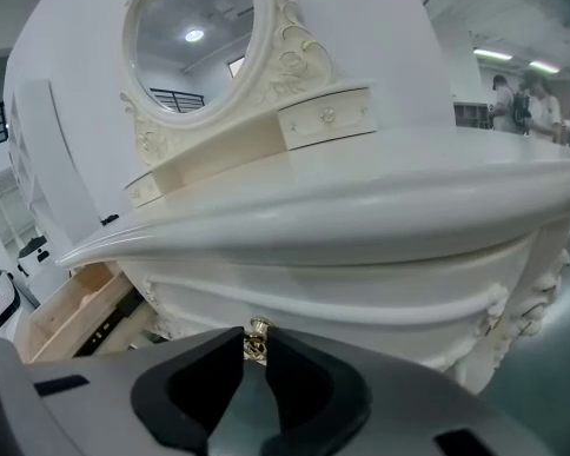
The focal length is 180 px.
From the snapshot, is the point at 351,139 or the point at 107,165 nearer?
the point at 351,139

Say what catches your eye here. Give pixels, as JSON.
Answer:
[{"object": "small brass knob", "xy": [254, 345]}]

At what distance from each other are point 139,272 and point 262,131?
1.106ft

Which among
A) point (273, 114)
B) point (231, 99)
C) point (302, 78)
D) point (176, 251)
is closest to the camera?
point (176, 251)

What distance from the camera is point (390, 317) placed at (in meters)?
0.078

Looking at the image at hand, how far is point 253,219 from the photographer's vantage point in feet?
0.217

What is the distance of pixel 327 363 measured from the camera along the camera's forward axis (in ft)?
0.210

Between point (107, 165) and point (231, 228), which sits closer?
point (231, 228)

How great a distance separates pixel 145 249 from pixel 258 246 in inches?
3.81

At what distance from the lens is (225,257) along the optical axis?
0.083 m

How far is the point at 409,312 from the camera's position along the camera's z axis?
7.5cm

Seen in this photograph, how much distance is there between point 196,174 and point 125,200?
507 millimetres

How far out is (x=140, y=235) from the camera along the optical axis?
0.337 feet

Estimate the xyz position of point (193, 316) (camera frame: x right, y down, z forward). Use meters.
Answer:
(-0.100, 0.099, 0.168)

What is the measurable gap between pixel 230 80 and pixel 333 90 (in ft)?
1.017

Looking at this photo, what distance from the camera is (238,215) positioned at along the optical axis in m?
0.070

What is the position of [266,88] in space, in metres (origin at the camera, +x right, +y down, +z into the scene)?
(-0.033, -0.336, 0.372)

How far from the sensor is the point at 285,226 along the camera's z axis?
2.41 inches
